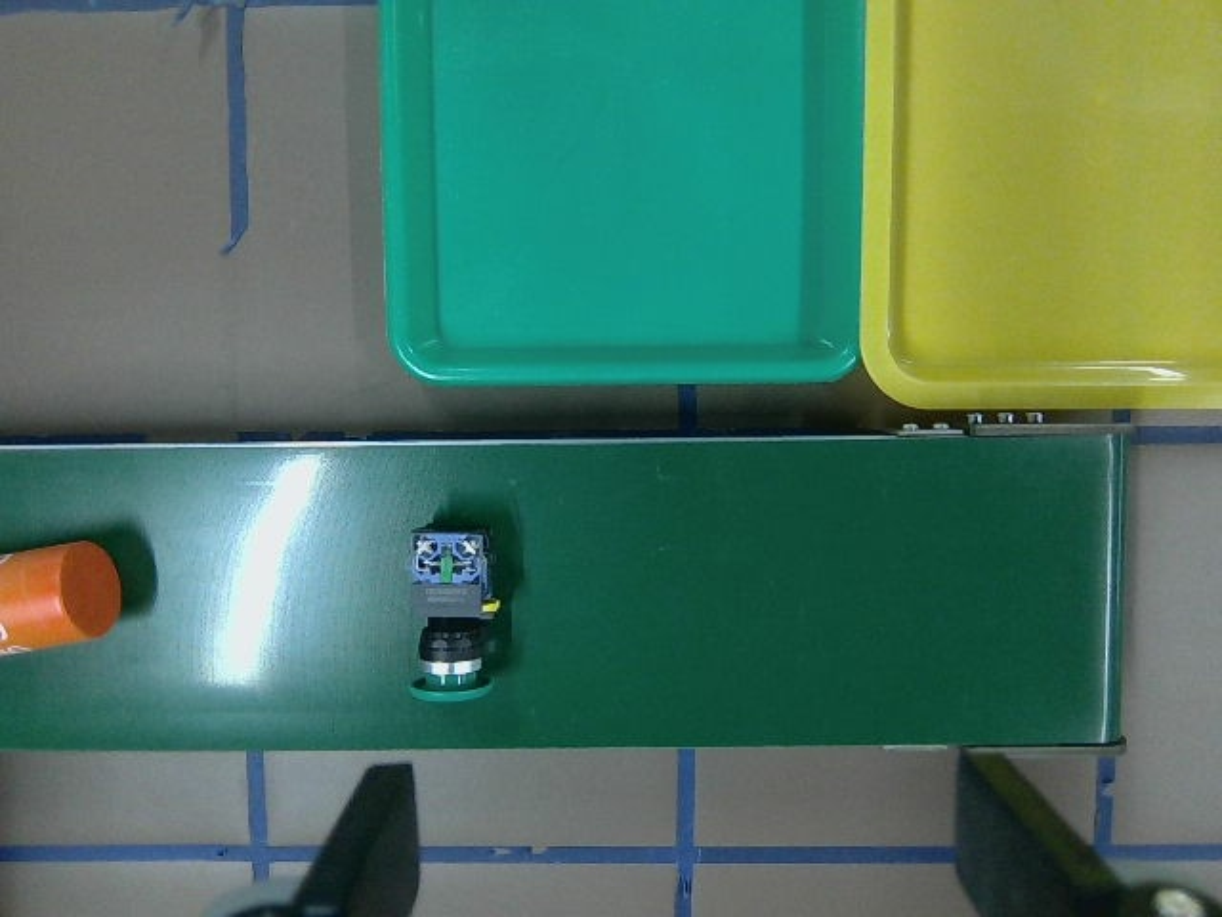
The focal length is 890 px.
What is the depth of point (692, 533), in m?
0.42
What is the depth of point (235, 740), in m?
0.43
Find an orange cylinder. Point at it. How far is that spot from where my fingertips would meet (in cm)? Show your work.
Where the fingertips would meet: pixel (680, 778), depth: about 16.0 cm
Orange cylinder: pixel (62, 597), depth: about 40.2 cm
Forward = object depth - fingertip depth = 40.2 - 16.0 = 24.2 cm
Right of the fingertips: about -26.3 cm
Down from the fingertips: about 0.5 cm
Straight-line distance = sqrt(forward^2 + right^2 + down^2) = sqrt(24.2^2 + (-26.3)^2 + 0.5^2) = 35.7 cm
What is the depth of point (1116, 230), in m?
0.48
